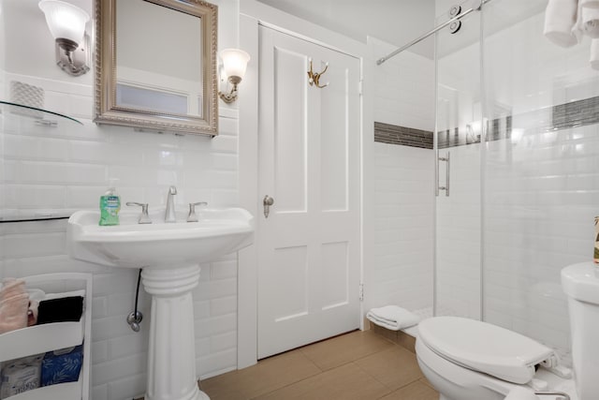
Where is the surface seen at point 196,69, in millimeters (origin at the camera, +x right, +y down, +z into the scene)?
(-537, -675, 1517)

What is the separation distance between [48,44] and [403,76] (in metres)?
2.25

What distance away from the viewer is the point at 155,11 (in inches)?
56.3

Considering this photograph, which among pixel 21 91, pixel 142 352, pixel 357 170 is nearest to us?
pixel 21 91

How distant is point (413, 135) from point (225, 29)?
1.64 metres

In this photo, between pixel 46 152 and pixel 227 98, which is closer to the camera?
pixel 46 152

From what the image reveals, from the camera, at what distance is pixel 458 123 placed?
2.14 meters

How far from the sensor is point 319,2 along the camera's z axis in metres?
1.96

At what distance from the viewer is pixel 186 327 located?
47.9 inches

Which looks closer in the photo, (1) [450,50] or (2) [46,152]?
(2) [46,152]

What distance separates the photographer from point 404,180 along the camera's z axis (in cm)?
239

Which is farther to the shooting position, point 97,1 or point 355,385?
point 355,385

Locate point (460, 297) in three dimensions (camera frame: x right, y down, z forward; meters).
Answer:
(1.15, 0.69, 2.08)

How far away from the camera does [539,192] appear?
1698mm

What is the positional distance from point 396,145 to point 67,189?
212 centimetres

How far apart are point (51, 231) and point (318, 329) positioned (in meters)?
1.58

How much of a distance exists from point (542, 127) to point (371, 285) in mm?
1454

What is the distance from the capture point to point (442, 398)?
1.18 metres

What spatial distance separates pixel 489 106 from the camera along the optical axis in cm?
190

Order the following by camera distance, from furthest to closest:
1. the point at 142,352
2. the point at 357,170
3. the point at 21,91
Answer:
the point at 357,170 → the point at 142,352 → the point at 21,91

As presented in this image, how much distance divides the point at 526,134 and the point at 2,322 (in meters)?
2.57

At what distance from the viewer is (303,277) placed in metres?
1.94

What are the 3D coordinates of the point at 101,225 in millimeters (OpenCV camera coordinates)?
(-824, 105, 1216)
